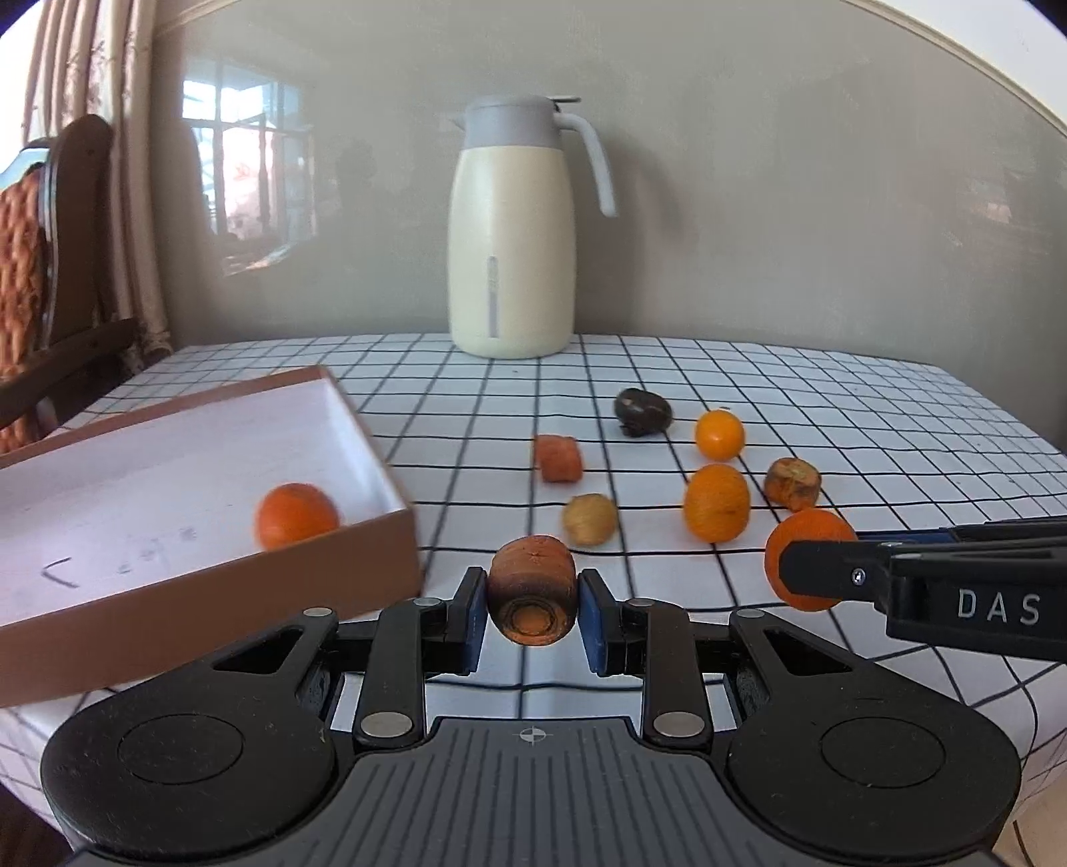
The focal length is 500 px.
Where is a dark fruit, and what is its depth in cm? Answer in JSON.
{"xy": [642, 413], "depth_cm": 33.4}
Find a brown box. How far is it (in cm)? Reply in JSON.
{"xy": [135, 510], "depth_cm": 24.5}
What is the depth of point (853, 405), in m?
0.42
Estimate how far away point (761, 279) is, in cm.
57.1
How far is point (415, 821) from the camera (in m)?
0.04
